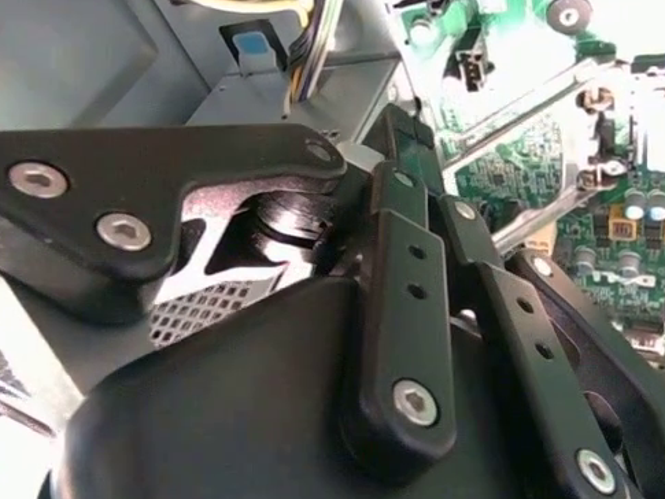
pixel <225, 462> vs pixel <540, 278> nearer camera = pixel <225, 462>
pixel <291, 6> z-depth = 14.3 centimeters
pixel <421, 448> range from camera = 6.4 centimeters
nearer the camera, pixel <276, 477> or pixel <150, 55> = pixel <276, 477>
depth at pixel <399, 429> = 6.3 centimeters
